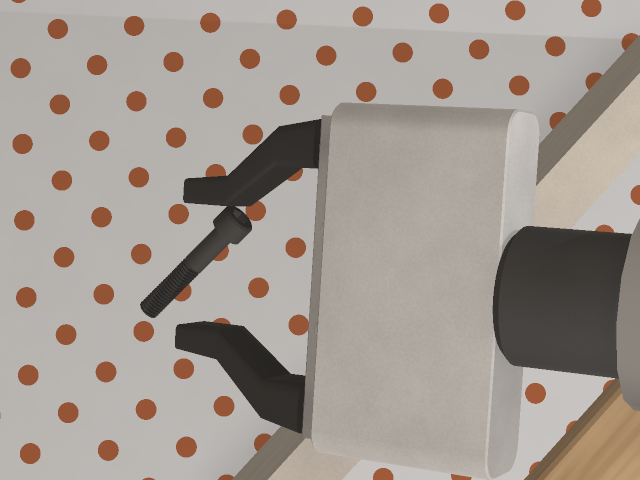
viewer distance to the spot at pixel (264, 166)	496 millimetres
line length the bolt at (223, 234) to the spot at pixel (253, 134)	858 millimetres
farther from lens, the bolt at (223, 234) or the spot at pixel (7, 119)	the spot at pixel (7, 119)
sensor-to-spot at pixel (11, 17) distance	1372 millimetres
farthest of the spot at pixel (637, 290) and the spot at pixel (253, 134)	the spot at pixel (253, 134)
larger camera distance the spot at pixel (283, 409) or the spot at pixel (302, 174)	the spot at pixel (302, 174)
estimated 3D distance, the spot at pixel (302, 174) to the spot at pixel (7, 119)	284 millimetres
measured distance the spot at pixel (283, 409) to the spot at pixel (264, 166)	84 millimetres
